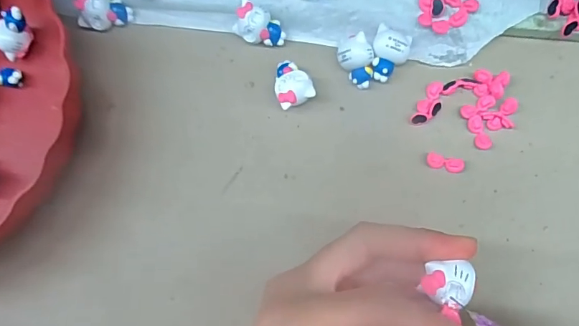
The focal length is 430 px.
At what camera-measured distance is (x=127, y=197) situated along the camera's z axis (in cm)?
32.6

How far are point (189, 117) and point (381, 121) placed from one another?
13.9 cm

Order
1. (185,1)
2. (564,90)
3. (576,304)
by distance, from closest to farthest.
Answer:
(576,304) < (564,90) < (185,1)

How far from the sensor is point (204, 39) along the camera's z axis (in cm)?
34.2

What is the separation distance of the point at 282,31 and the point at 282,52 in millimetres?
15

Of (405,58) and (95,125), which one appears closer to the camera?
(405,58)

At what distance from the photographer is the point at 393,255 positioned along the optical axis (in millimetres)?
181

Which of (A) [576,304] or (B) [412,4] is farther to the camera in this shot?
(B) [412,4]

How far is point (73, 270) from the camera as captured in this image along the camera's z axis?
0.32 metres

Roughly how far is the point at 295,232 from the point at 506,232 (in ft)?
0.46

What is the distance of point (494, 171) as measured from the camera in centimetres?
26.6

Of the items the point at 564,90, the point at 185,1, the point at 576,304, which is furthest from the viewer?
the point at 185,1

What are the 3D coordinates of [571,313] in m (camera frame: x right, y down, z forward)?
(0.175, 0.093, 0.238)

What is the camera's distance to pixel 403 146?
0.952 ft

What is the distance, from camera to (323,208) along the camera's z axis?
290 millimetres

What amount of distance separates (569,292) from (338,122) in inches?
7.41

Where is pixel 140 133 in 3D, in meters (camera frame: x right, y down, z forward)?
(-0.104, -0.020, 0.335)

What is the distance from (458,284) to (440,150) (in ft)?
0.44

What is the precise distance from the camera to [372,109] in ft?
0.99

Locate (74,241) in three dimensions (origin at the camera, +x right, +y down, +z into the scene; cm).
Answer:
(-14.7, 5.7, 32.8)

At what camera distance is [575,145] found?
261 millimetres

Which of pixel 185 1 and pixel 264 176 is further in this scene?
pixel 185 1

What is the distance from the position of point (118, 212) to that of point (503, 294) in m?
0.27
